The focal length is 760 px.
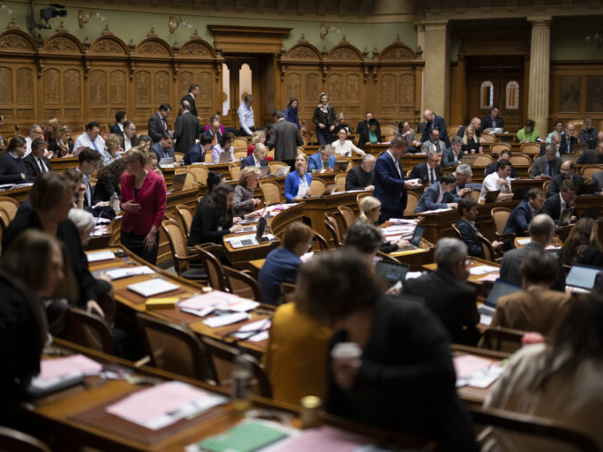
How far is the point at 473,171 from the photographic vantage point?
14021 millimetres

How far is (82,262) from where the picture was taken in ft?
16.1

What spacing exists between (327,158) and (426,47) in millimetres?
8514

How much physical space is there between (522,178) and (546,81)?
8.00 meters

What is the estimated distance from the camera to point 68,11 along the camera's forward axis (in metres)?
16.5

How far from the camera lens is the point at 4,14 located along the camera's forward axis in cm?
1548

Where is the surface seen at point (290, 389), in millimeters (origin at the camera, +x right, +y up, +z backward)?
(-52, -735, -3404)

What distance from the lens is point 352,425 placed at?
105 inches

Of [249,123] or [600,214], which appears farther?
[249,123]

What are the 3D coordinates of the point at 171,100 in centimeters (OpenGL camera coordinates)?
(-312, 302, -1821)

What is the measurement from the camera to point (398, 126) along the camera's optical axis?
1869 centimetres

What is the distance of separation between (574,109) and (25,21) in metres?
14.1

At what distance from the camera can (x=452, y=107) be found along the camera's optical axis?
69.6ft

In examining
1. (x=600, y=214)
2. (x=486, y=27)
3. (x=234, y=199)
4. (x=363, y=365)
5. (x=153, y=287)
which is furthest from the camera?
(x=486, y=27)

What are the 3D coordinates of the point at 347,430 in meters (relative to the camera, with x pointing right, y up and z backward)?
(0.16, -0.72, -2.67)

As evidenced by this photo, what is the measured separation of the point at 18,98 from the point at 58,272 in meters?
14.0

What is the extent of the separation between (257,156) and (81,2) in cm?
750

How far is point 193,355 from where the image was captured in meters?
3.74

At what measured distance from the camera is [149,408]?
3044 mm

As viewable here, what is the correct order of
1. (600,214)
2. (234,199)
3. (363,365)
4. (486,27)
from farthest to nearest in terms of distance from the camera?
(486,27), (600,214), (234,199), (363,365)

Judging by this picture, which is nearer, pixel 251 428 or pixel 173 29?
pixel 251 428

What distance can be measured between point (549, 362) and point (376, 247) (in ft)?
8.13

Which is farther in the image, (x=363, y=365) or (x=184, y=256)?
(x=184, y=256)
